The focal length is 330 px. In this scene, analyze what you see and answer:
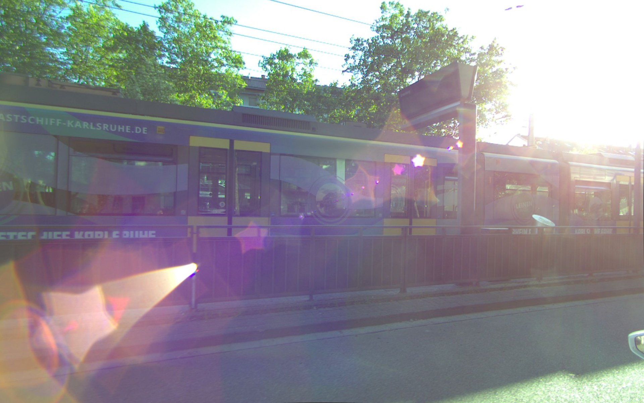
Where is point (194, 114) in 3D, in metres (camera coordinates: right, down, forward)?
(-2.49, -1.65, 6.35)

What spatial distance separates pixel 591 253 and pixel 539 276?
1.50 meters

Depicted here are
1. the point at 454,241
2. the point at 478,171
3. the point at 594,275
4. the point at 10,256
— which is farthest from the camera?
the point at 478,171

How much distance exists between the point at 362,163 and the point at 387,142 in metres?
0.82

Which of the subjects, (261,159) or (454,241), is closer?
(454,241)

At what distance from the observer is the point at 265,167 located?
22.0 ft

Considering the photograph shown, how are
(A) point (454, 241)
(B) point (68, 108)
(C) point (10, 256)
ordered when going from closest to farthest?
1. (C) point (10, 256)
2. (A) point (454, 241)
3. (B) point (68, 108)

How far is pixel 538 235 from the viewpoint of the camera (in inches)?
230

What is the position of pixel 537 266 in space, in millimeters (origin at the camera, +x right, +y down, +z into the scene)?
(3800, 1079, 5897)

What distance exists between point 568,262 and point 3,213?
31.8ft

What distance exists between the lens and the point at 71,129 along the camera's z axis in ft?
18.0

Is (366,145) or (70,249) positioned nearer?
(70,249)

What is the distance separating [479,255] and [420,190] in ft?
9.61

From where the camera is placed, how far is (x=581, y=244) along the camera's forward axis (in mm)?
6313

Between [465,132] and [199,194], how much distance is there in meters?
4.78

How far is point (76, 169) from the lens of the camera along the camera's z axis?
18.1 ft

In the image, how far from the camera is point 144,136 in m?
5.87

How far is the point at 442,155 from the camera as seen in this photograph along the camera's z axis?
835 cm

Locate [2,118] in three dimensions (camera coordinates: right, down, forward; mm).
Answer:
(-5012, -1279, 5135)

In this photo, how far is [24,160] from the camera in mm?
5261

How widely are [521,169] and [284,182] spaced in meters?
6.99

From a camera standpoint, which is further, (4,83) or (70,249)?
(4,83)

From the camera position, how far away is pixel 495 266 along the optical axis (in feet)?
17.9
